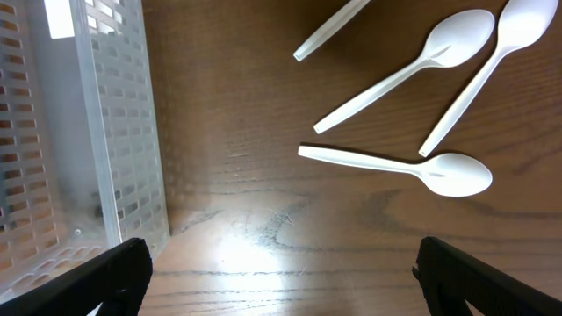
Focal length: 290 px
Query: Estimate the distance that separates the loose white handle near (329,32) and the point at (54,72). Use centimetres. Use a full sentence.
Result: A string stretched from the loose white handle near (329,32) to the point at (54,72) would measure 24.3 centimetres.
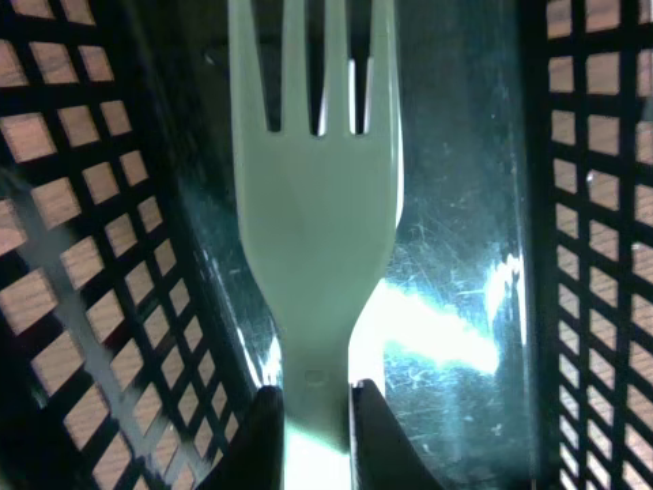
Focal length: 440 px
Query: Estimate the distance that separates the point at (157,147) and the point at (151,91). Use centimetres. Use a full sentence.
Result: A string stretched from the point at (157,147) to the point at (151,91) would measure 1.6 centimetres.
